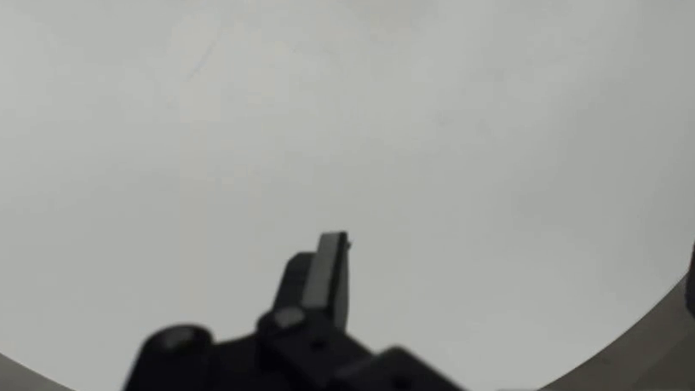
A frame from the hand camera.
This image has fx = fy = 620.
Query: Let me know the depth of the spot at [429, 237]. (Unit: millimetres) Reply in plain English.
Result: The z-distance from the camera to the spot at [429, 237] is 490 mm.
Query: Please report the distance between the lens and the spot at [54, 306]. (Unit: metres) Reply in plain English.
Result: The estimated depth of the spot at [54, 306] from the camera is 0.665 m.
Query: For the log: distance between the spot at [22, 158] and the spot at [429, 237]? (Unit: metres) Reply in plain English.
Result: Measured point to point, the spot at [22, 158] and the spot at [429, 237] are 0.365 m apart.
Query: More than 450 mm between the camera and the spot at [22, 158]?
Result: yes
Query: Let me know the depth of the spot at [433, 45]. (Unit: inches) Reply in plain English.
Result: The distance from the camera to the spot at [433, 45] is 16.2 in.
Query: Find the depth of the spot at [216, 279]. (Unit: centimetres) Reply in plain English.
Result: From where the picture was taken, the spot at [216, 279] is about 58.1 cm away.
